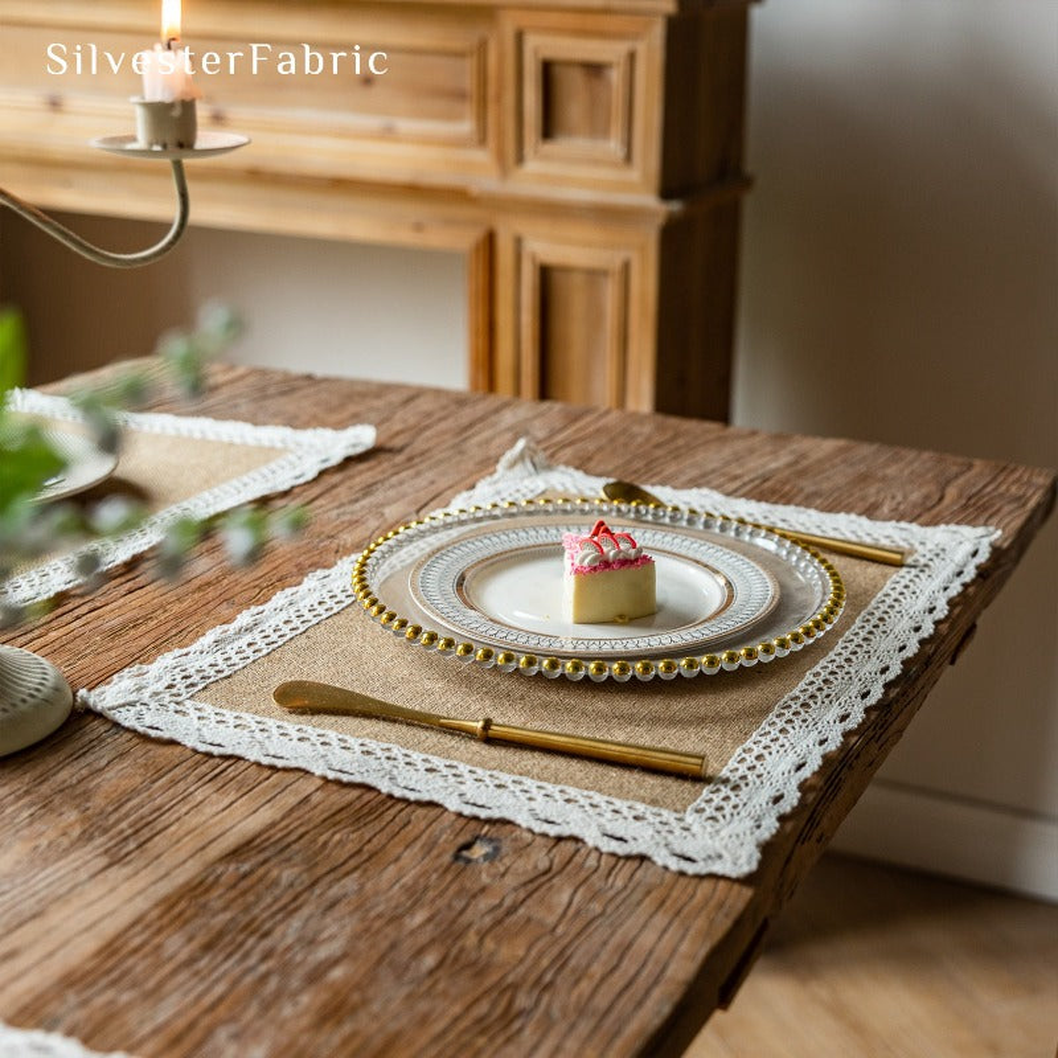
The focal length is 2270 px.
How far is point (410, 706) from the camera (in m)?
1.232
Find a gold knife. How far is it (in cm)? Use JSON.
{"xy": [487, 728], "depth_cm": 119.5}
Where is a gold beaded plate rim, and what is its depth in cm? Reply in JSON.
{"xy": [602, 664], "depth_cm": 124.0}
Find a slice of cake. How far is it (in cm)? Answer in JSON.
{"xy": [607, 577], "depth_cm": 128.6}
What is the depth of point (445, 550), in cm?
136.9
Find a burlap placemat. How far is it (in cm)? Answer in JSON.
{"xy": [530, 782], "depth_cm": 115.8}
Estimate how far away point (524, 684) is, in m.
1.259
